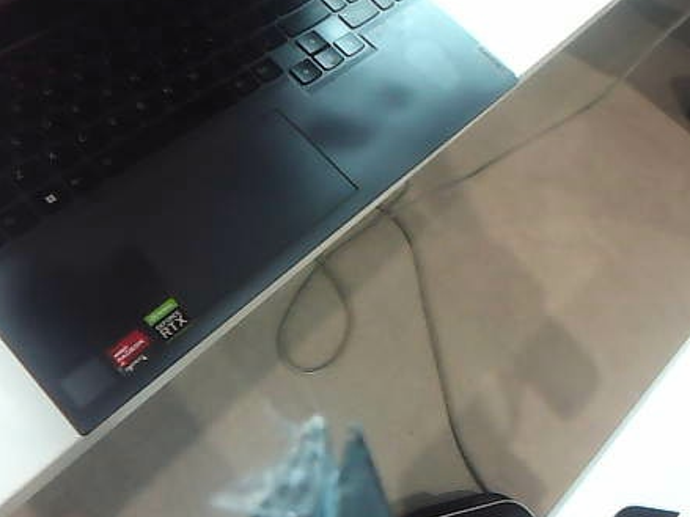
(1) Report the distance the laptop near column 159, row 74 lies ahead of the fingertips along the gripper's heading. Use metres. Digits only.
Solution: 0.353
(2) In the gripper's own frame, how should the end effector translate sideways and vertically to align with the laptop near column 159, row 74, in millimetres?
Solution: left by 145; down by 87
